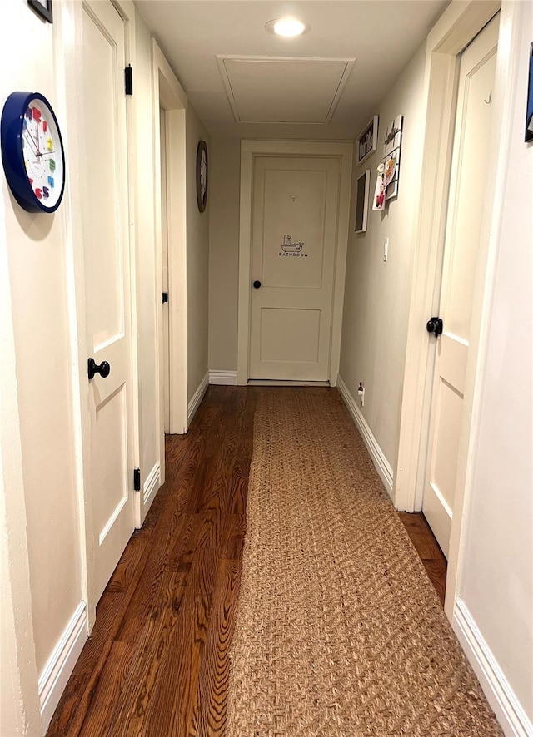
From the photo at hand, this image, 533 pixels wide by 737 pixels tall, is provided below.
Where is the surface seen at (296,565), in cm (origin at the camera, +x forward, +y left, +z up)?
(210, -12, -79)

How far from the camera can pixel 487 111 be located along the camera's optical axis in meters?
1.89

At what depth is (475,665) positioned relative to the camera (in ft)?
5.07

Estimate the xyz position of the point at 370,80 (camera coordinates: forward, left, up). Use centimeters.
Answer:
(281, -55, 154)

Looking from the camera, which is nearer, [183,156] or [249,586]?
[249,586]

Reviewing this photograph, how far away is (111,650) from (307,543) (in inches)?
36.3

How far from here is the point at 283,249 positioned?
476cm

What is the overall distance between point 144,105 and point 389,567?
2.17m

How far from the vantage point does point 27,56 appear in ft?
3.75

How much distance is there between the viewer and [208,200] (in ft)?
14.9

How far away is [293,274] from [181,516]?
113 inches

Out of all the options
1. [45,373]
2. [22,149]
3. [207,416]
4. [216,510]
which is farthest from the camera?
[207,416]

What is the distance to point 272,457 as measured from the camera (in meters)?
3.17

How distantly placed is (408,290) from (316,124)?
2.00 m

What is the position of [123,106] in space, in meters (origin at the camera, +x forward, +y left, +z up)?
(1.96, 0.53, 0.98)

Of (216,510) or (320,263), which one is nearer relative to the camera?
(216,510)

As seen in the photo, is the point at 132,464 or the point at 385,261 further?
the point at 385,261

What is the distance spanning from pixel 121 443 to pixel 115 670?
81 cm

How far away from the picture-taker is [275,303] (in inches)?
191

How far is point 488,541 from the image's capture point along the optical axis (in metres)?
1.49

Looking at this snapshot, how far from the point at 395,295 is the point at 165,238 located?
4.80ft

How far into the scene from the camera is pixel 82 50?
150cm

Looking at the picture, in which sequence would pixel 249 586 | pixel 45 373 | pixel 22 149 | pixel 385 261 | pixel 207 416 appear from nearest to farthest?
pixel 22 149 < pixel 45 373 < pixel 249 586 < pixel 385 261 < pixel 207 416
